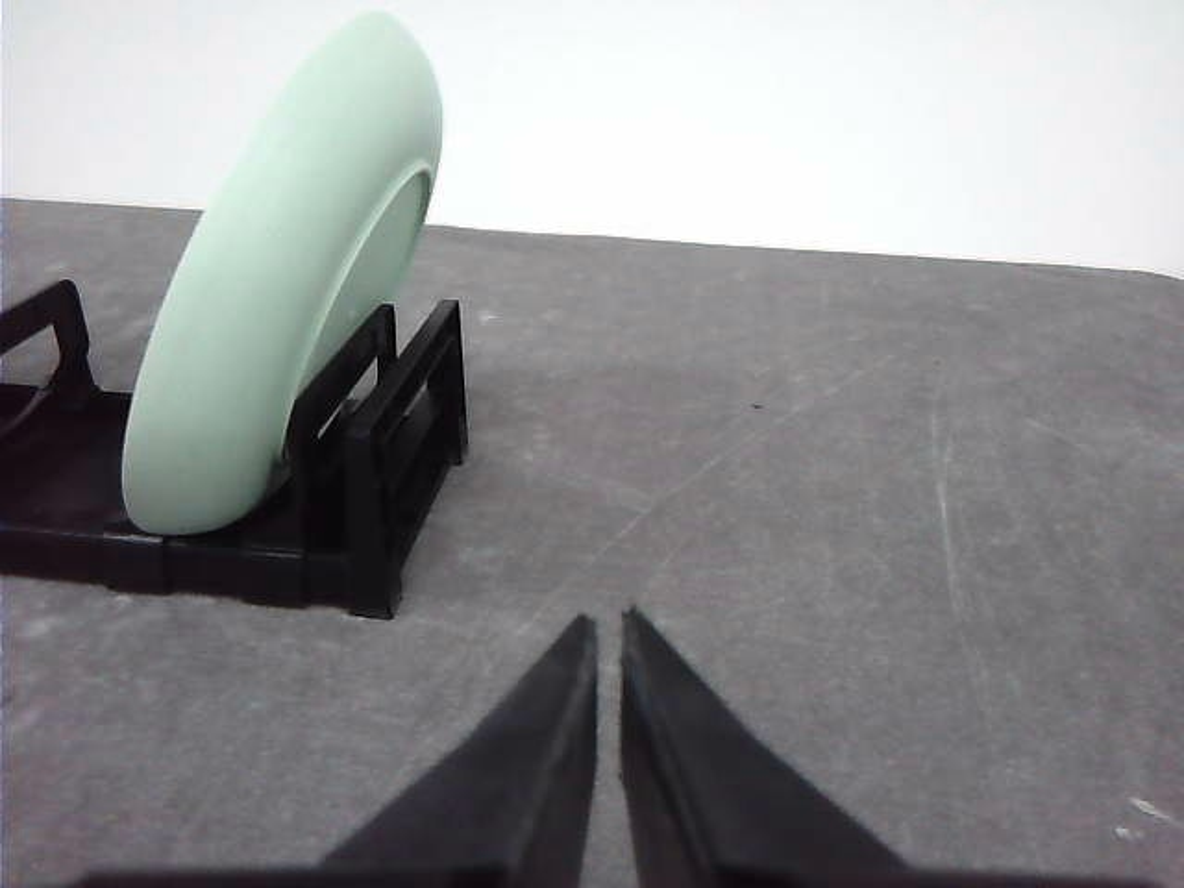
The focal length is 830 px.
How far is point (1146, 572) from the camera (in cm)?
34.4
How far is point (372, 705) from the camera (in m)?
0.268
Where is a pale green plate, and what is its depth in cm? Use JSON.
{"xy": [302, 241], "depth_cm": 22.5}
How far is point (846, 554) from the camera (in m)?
0.346
